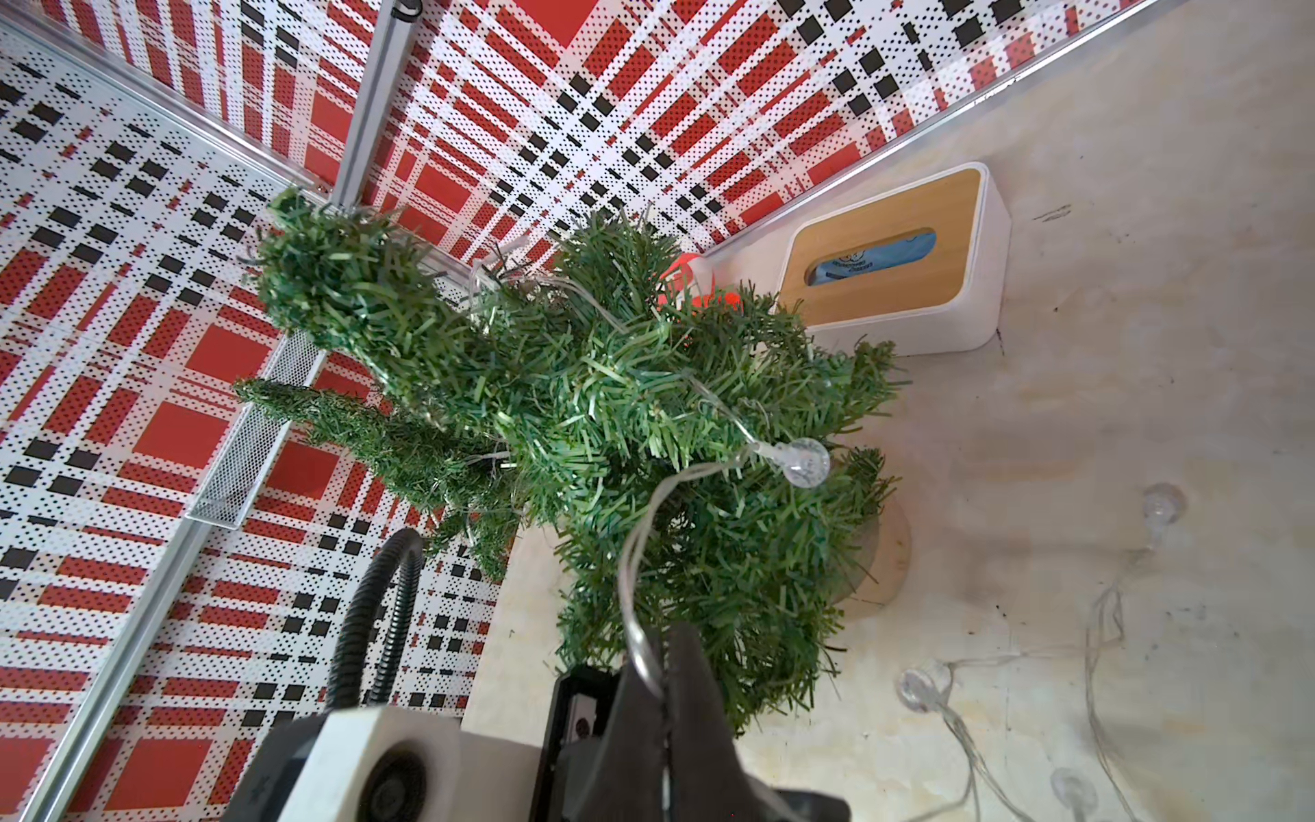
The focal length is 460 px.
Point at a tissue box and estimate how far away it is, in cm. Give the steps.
Position in the image: (903, 262)
Endpoints: (872, 198), (929, 353)
Size in the image = sqrt((929 - 872)^2 + (353 - 198)^2) = 165 px
True size: about 14.2 cm
Distance = focal length * true size / size in the image = 460 * 14.2 / 165 = 39.6 cm
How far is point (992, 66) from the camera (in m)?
0.460
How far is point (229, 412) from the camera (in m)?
0.663
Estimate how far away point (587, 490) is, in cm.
20.2
